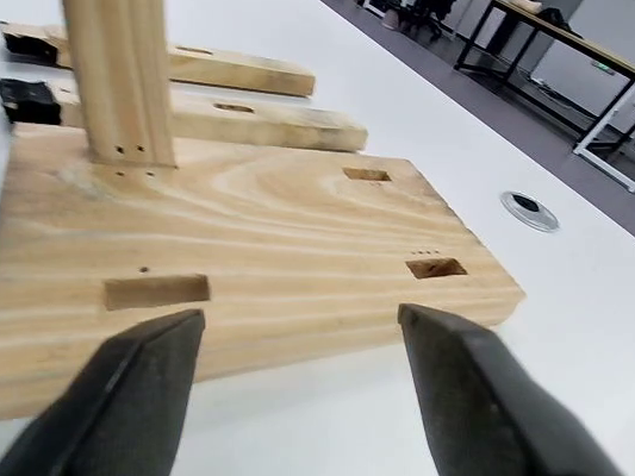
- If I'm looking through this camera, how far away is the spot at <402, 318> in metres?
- 0.100 m
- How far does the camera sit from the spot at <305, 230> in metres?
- 0.188 m
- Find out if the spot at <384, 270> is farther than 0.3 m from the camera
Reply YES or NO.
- NO
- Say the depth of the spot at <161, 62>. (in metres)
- 0.168 m
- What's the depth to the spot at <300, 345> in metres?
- 0.152 m
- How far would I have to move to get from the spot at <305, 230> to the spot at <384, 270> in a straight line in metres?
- 0.045 m
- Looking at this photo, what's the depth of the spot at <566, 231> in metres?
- 0.347 m
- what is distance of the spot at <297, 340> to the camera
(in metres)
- 0.148 m
